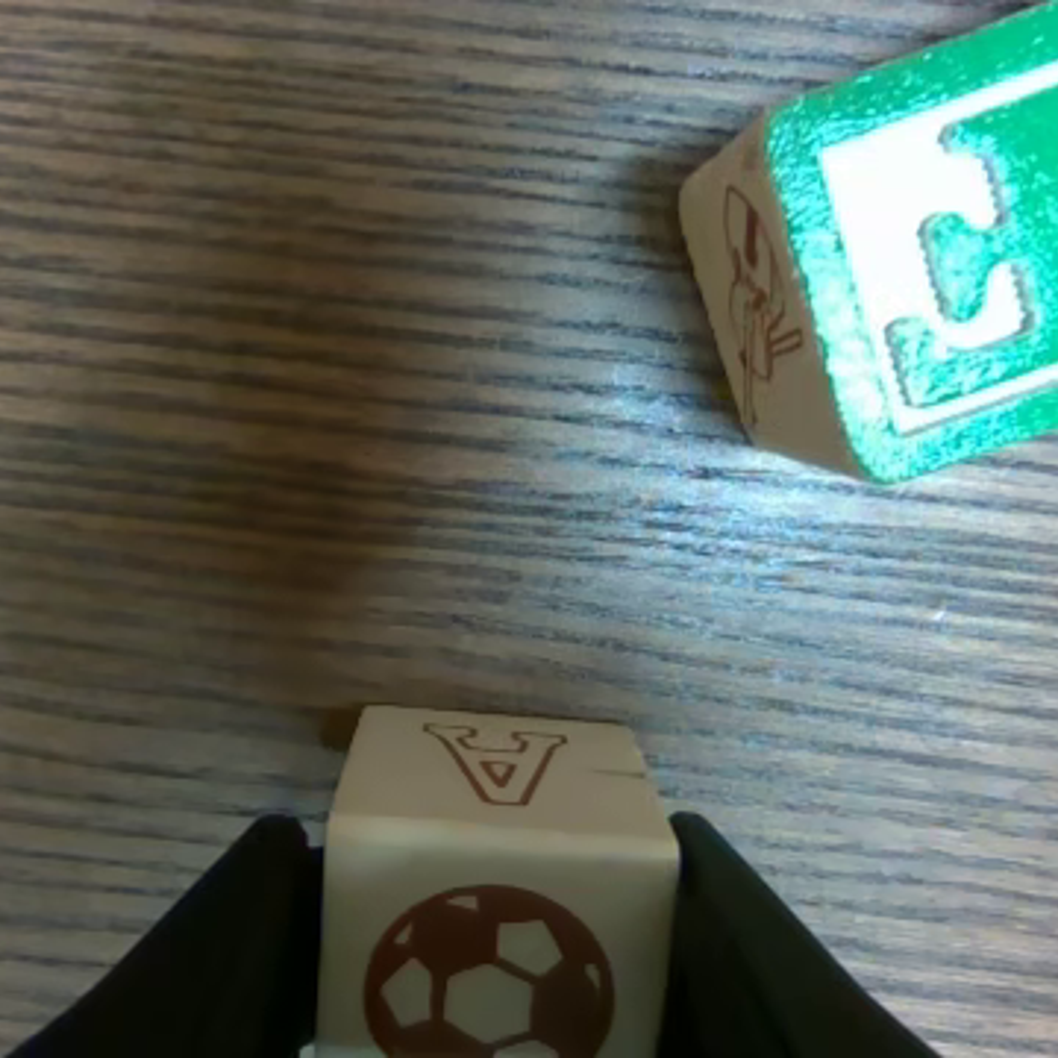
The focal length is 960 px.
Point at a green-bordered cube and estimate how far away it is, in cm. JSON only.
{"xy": [953, 224], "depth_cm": 6.8}
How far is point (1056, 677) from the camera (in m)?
0.106
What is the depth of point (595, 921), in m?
0.079
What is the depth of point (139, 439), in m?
0.105
